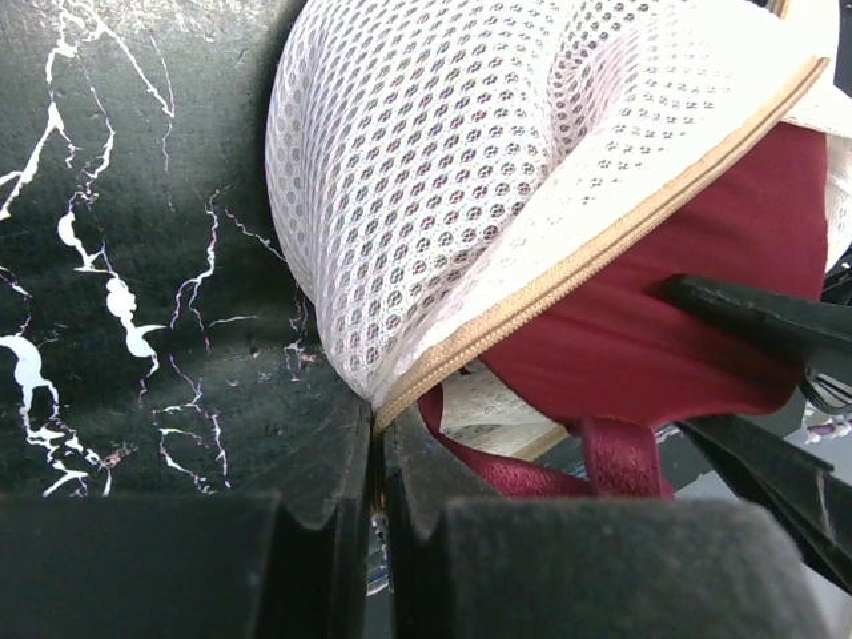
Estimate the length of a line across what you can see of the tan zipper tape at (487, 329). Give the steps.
True size ≈ 11.8 cm
Edge pixels: (376, 415), (817, 77)
Apparent size = √((817 − 376)² + (415 − 77)²) = 556 px
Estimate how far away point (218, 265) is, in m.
0.198
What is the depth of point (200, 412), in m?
0.209
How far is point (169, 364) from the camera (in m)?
0.200
